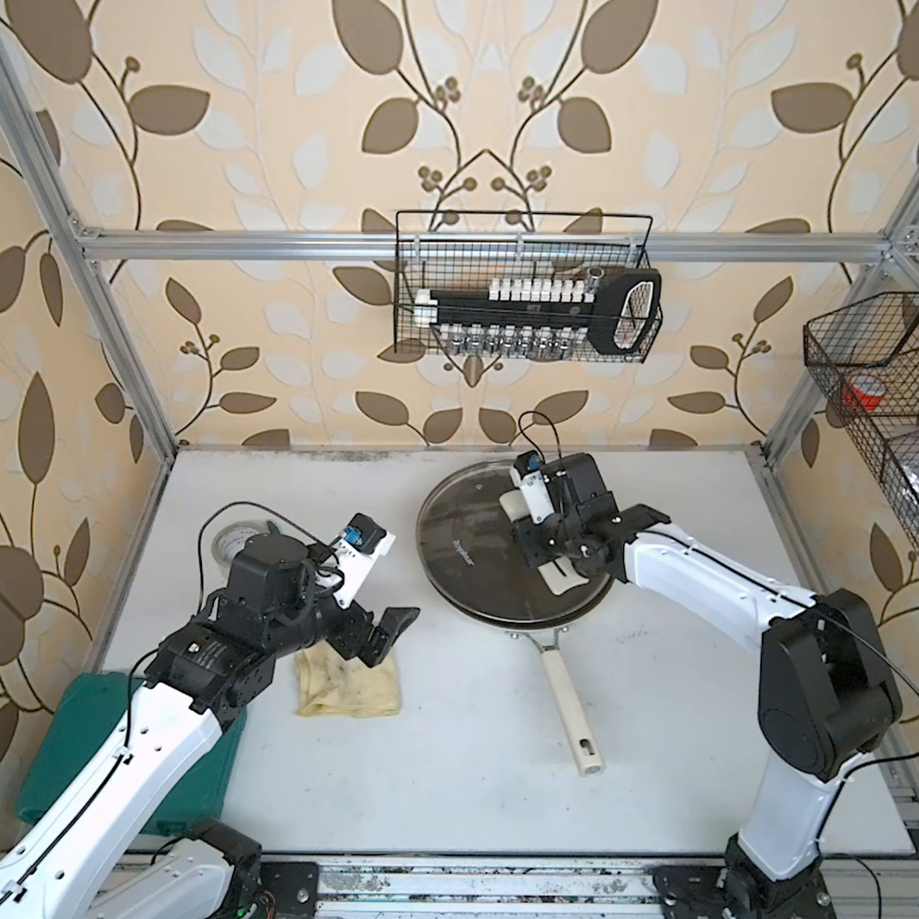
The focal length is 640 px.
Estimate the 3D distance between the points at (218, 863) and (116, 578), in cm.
62.0
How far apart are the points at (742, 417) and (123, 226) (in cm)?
110.6
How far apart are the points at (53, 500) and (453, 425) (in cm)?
68.7
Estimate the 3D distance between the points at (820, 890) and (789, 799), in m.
0.298
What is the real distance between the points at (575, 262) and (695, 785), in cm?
75.2
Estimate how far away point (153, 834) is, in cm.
77.7
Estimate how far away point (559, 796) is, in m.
0.831
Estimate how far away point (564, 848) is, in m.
0.797
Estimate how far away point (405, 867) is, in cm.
78.3
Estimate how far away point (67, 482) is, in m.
0.930
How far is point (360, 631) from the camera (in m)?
0.642
